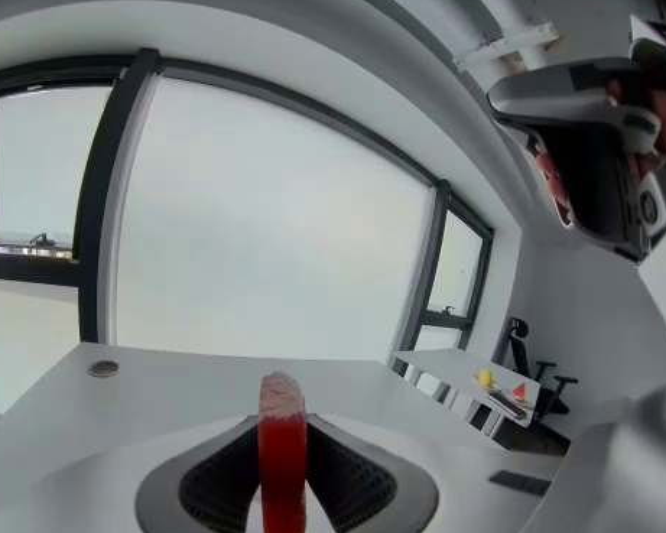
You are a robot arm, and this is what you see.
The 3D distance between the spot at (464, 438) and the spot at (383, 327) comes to 91cm.
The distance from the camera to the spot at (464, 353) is 123cm.
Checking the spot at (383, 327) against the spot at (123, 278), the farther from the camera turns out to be the spot at (383, 327).
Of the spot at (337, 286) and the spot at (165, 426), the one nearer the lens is the spot at (165, 426).
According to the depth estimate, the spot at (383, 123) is 97cm from the camera.
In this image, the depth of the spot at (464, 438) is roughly 38cm.
